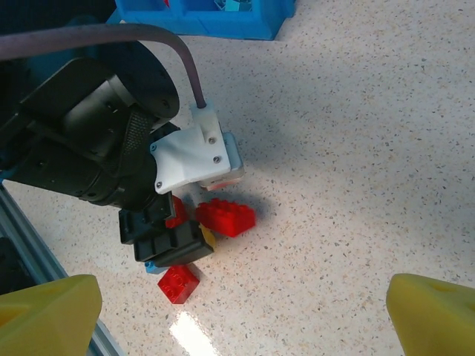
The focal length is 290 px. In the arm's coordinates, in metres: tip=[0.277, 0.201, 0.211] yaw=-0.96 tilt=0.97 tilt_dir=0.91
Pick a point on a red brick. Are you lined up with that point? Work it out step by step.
Red brick: pixel (225, 216)
Spot straight below the gripper: (331, 308)
Error right in the image ≈ -0.083 m
Error up in the image ≈ 0.082 m
Image right, in the arm's axes = (cos(yaw), sin(yaw)) = (cos(-0.96), sin(-0.96)) = (0.574, -0.819)
Image up, in the arm's axes = (-sin(yaw), cos(yaw)) = (0.819, 0.574)
Move = error right × image right + error up × image up = -0.083 × (0.574, -0.819) + 0.082 × (0.819, 0.574) = (0.020, 0.115) m
Goal = tip + move = (0.277, 0.201) + (0.020, 0.115) = (0.297, 0.316) m
Distance to move = √(0.020² + 0.115²) = 0.117 m
Lined up (within 0.02 m)? 0.117 ≥ 0.02, so no
